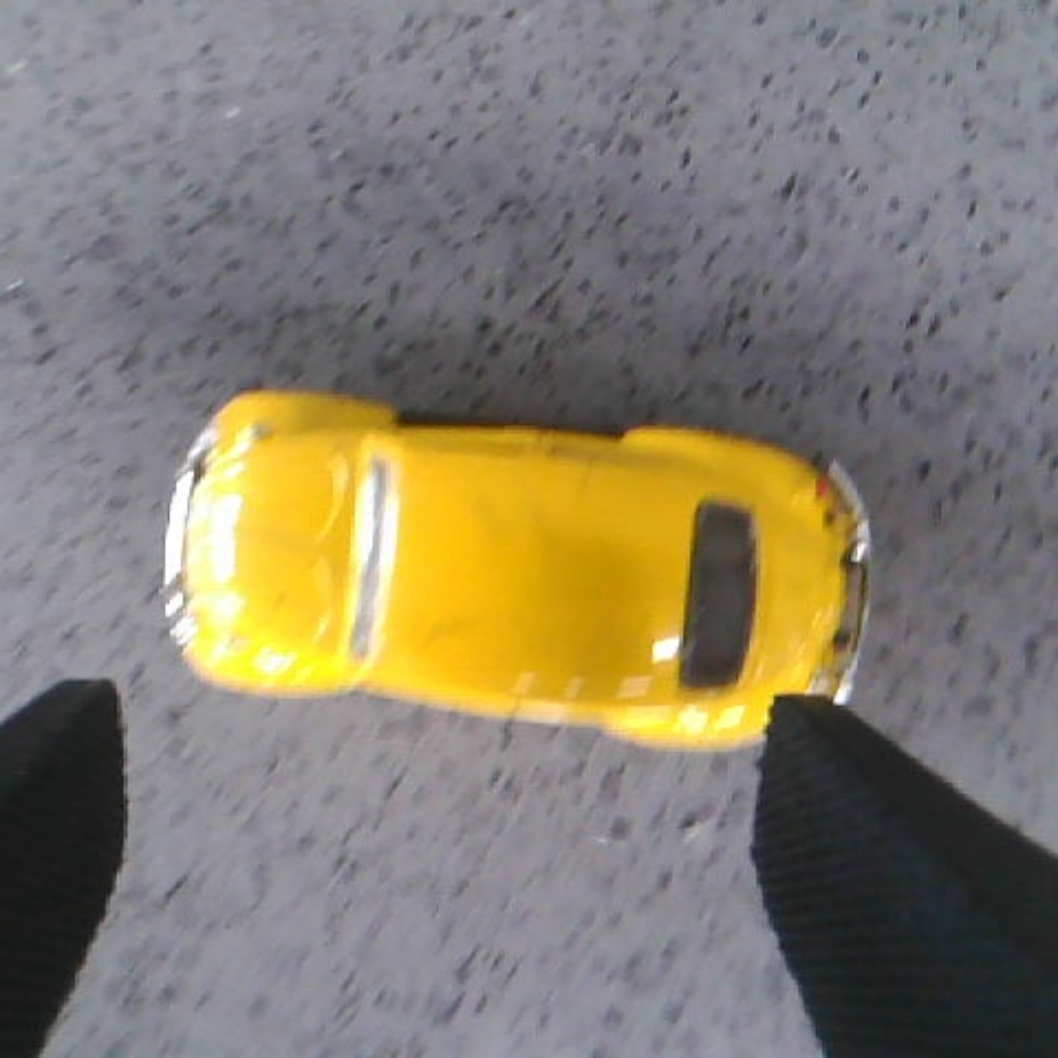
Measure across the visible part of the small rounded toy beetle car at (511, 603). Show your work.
True span ≈ 4.1 cm
Endpoints: (497, 714), (535, 430)
Span in the image = sqrt((535 - 497)^2 + (714 - 430)^2) = 287 px
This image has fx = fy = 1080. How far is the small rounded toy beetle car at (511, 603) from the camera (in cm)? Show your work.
Depth = focal length * true span / span in the image = 1080 * 4.1 / 287 = 15.4 cm
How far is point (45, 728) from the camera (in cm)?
9.9
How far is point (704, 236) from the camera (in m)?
0.18
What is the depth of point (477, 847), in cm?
18.8
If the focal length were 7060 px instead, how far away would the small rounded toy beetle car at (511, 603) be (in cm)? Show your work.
Depth = focal length * true span / span in the image = 7060 * 4.1 / 287 = 100.9 cm
